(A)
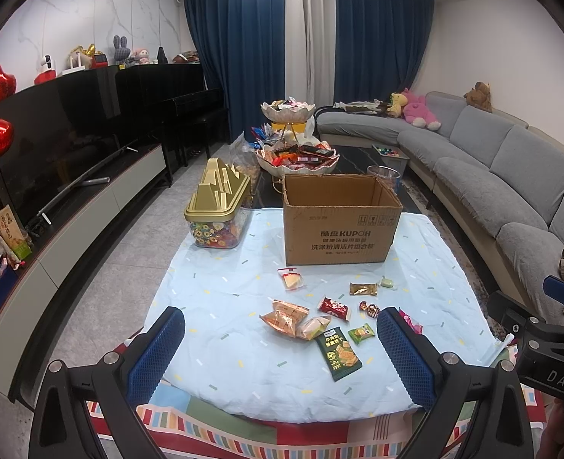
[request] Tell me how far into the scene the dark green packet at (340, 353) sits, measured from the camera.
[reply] Approx. 13.0 inches
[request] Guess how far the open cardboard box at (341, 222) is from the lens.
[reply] Approx. 17.2 inches
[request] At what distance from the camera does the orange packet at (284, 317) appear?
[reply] Approx. 14.3 inches
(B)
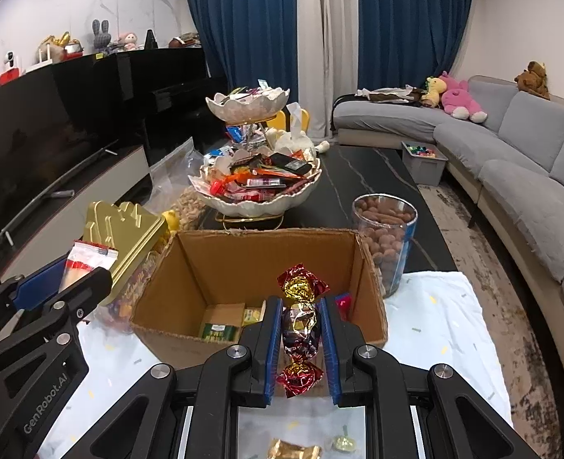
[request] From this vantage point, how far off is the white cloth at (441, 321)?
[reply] Approx. 12.6 inches
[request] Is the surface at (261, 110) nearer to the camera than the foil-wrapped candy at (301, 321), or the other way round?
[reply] The foil-wrapped candy at (301, 321)
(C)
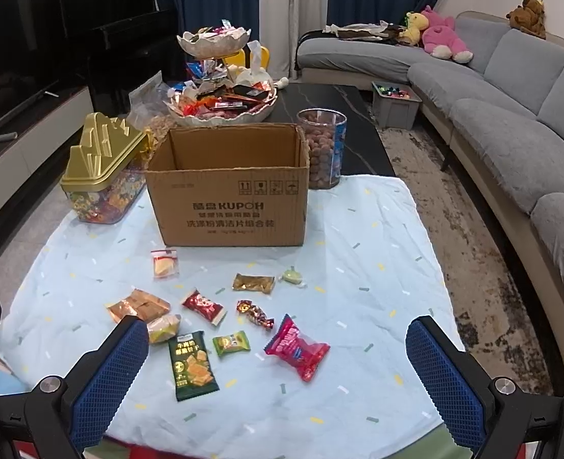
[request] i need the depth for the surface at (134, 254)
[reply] Approx. 19.5 inches
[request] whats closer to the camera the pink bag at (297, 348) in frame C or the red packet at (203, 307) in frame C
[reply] The pink bag
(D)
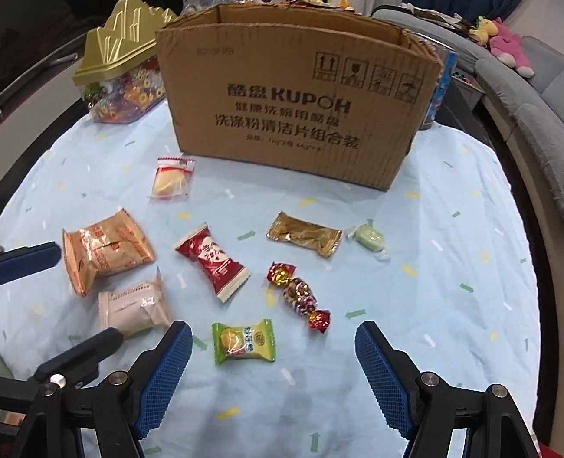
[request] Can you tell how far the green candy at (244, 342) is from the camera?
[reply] Approx. 6.5 inches
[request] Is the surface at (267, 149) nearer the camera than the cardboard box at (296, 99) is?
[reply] No
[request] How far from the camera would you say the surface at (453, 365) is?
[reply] Approx. 6.5 inches
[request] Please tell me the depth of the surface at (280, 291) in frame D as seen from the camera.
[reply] Approx. 7.9 inches
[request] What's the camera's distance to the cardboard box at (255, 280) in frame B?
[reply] Approx. 13.6 inches
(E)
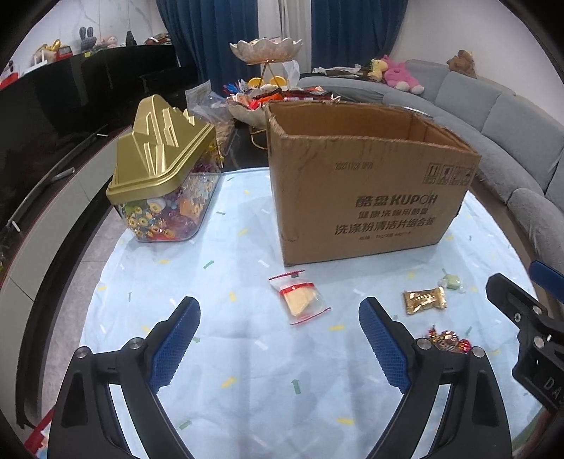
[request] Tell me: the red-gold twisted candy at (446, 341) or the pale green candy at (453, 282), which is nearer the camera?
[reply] The red-gold twisted candy
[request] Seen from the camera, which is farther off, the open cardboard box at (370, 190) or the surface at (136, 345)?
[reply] The open cardboard box at (370, 190)
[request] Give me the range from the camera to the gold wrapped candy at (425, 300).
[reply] Approx. 7.8 inches
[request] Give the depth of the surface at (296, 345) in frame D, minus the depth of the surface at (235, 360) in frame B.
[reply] 4.3 inches
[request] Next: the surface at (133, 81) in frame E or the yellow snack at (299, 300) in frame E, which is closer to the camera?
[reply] The yellow snack at (299, 300) in frame E
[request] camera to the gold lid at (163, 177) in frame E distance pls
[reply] Approx. 8.5 inches
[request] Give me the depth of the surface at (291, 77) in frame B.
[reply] Approx. 85.0 inches
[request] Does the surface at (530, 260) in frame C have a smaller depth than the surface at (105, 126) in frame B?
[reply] Yes
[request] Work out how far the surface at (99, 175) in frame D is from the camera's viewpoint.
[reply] Approx. 10.6 inches
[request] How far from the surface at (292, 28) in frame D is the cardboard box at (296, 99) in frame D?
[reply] Approx. 2.5 inches
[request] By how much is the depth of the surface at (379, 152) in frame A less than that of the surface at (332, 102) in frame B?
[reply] 16.8 inches
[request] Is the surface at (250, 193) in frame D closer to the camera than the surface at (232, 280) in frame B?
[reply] Yes
